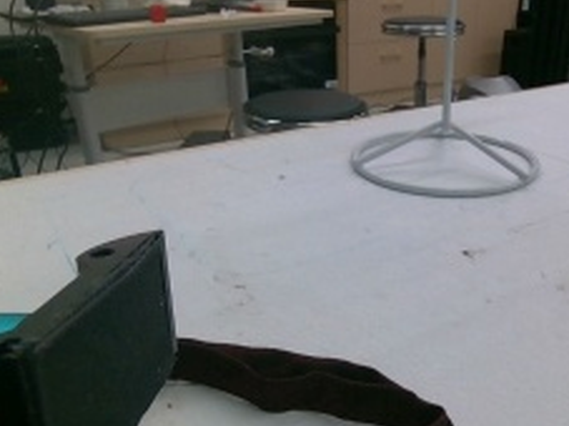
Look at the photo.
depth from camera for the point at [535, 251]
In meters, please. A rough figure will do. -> 0.27
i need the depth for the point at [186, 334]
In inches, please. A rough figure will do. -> 9
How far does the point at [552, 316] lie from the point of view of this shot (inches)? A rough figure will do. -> 8
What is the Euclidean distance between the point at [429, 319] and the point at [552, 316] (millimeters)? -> 52
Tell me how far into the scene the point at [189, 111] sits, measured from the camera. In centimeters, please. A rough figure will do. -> 202
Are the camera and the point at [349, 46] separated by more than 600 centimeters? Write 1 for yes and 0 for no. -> 0
